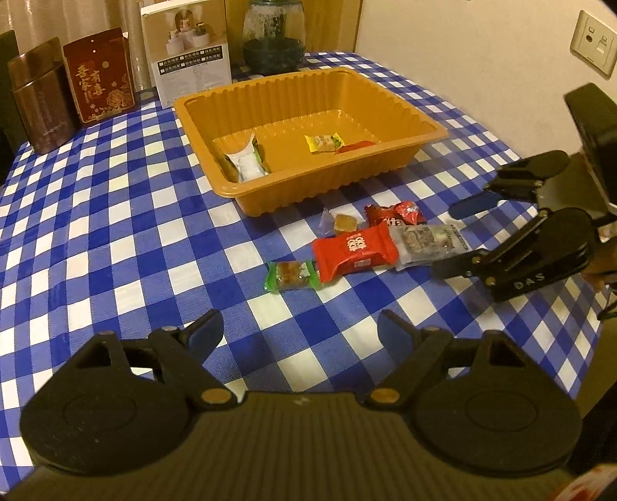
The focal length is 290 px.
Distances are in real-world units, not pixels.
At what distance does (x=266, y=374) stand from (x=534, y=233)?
215 mm

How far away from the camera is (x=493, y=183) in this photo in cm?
21.6

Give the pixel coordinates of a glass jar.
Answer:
(273,37)

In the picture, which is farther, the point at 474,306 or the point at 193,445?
the point at 474,306

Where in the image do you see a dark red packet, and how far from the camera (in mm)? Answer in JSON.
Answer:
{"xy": [395, 214], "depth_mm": 265}

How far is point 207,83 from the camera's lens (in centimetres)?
42.5

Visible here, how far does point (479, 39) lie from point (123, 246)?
65.5cm

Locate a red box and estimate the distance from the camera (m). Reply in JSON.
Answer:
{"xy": [100, 75], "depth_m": 0.327}

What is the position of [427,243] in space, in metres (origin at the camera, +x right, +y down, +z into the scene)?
(0.113, 0.000, 0.239)

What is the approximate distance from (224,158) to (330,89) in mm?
203

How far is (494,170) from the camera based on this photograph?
1.192ft

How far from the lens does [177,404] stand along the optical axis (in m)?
0.053

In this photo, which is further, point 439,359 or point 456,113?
point 456,113

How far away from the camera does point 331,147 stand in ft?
1.113

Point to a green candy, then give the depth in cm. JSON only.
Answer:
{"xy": [291, 274], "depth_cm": 22.8}

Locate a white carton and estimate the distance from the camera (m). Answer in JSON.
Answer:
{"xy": [191, 50], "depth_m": 0.363}

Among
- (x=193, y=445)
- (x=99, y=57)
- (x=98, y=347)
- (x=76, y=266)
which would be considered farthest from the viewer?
(x=99, y=57)

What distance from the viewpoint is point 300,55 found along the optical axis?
1.602 feet

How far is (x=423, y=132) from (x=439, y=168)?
63mm

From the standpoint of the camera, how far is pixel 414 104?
1.554 ft

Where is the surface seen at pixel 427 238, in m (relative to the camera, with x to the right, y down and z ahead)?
(0.115, -0.005, 0.243)

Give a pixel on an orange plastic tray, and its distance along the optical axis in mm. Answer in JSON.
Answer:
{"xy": [428, 127], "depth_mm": 304}

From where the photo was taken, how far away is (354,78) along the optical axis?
0.376 meters
